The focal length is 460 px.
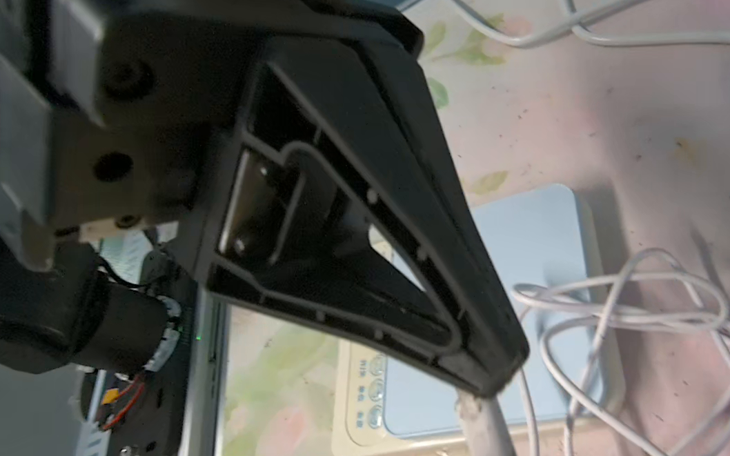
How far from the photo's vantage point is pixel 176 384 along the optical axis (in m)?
0.416

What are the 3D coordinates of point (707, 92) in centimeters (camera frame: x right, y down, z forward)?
(21.9, -8.3, 25.9)

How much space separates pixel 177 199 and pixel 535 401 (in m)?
0.178

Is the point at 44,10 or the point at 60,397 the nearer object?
the point at 44,10

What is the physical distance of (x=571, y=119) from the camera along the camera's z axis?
12.23 inches

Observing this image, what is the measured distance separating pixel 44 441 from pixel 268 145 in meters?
0.516

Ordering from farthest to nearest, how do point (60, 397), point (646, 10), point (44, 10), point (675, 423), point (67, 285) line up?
point (60, 397) → point (67, 285) → point (646, 10) → point (675, 423) → point (44, 10)

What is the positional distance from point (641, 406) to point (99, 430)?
17.60 inches

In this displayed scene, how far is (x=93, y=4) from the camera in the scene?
0.279 feet

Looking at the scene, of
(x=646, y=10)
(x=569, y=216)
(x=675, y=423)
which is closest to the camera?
(x=675, y=423)

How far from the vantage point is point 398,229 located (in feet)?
0.336

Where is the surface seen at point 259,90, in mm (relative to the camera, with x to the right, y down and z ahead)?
(-20, -26, 103)

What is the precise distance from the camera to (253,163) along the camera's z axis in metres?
0.111

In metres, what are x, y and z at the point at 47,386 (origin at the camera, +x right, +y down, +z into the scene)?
(-0.298, 0.147, 0.543)

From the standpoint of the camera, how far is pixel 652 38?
0.296 meters

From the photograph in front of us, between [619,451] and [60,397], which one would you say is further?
[60,397]

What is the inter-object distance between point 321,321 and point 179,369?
339 mm

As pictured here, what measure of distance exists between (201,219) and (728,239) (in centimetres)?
25.3

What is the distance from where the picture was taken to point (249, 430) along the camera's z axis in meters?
0.364

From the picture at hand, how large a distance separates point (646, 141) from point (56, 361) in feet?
1.411

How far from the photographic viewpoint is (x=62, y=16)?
0.089m

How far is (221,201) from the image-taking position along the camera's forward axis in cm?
11.7
